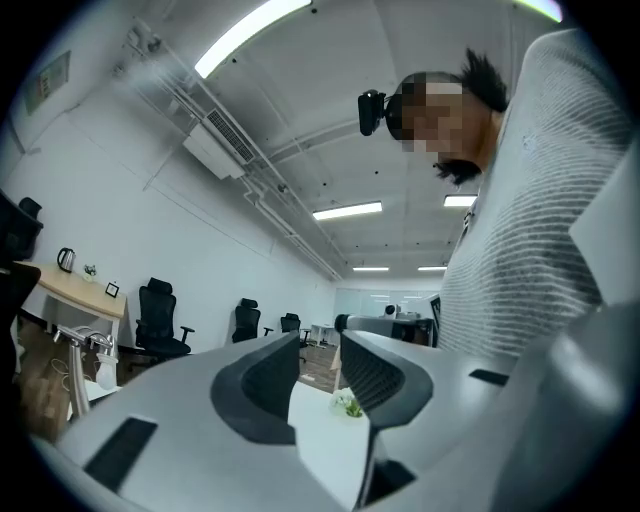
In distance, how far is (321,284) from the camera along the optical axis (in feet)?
18.17

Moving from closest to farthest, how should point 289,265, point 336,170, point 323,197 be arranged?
point 336,170 < point 323,197 < point 289,265

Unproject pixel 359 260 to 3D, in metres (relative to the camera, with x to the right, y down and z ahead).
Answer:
(1.596, 0.158, 5.770)

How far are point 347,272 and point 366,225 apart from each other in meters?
2.82

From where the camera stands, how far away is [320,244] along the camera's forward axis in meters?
4.86

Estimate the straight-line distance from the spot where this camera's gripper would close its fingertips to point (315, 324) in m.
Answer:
5.39

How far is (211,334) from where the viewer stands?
6.813 ft

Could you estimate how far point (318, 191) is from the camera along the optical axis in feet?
10.00

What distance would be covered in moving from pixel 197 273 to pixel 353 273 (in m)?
5.33

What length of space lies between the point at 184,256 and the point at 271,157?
7.103ft

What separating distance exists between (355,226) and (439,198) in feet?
7.06

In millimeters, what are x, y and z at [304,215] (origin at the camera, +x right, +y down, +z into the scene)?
(-364, -1033, 3669)

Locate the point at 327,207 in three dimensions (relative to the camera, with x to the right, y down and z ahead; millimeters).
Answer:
(204, -1180, 3487)

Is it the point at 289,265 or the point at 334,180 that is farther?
the point at 289,265

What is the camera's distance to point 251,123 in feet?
5.51

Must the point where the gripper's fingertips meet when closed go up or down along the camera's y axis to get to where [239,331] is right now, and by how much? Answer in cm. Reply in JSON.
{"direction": "down", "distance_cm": 124.8}

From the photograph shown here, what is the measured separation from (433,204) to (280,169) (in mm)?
3296

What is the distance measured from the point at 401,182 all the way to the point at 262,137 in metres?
2.55

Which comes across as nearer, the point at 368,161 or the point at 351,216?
the point at 368,161

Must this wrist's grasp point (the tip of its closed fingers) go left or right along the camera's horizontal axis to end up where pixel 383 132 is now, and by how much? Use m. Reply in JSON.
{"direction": "right", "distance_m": 0.925}

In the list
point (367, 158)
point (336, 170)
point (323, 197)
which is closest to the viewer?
point (367, 158)

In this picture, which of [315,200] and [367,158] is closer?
[367,158]

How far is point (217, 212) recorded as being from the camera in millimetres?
2250

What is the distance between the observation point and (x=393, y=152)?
77.08 inches

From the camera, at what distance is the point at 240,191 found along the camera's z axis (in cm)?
264.7

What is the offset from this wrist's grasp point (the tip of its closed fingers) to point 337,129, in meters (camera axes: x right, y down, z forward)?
(0.254, -1.857, 1.626)

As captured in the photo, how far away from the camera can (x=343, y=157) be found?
2223 mm
